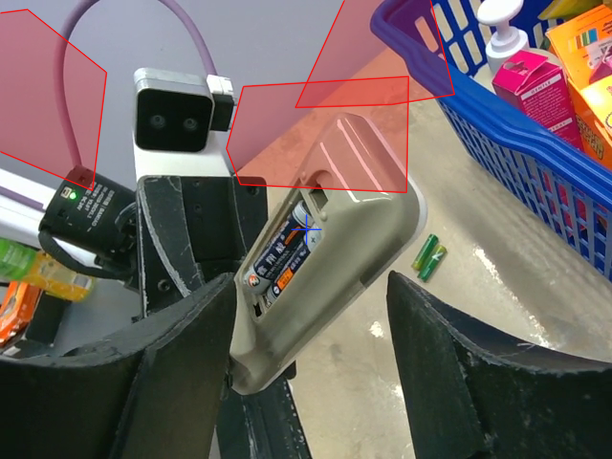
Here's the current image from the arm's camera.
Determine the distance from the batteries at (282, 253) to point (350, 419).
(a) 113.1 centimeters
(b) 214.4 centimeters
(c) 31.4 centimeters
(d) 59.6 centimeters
c
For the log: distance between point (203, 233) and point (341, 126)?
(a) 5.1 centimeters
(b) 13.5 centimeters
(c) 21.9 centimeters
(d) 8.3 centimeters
b
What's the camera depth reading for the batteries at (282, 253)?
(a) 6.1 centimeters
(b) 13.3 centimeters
b
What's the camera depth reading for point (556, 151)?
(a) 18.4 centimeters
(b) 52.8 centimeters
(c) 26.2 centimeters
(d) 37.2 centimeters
a
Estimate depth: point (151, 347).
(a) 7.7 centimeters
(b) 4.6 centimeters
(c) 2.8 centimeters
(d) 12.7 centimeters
a
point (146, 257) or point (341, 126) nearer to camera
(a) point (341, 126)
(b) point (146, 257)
a
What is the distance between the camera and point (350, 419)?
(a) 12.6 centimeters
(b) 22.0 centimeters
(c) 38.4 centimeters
c
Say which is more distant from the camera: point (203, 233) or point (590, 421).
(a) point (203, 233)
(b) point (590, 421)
a
